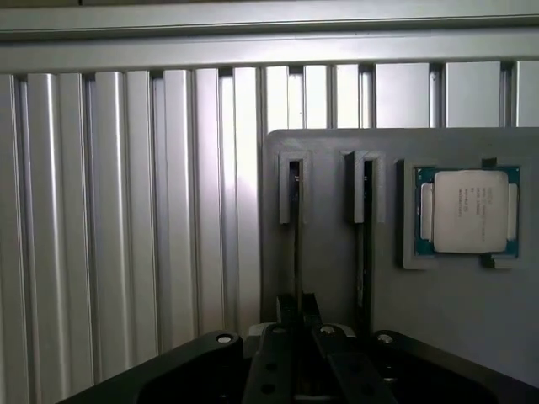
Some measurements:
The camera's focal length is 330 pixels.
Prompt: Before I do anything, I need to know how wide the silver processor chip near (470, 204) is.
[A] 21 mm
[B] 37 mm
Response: B

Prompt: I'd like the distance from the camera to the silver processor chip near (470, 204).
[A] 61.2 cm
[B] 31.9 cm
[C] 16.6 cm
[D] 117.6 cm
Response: C

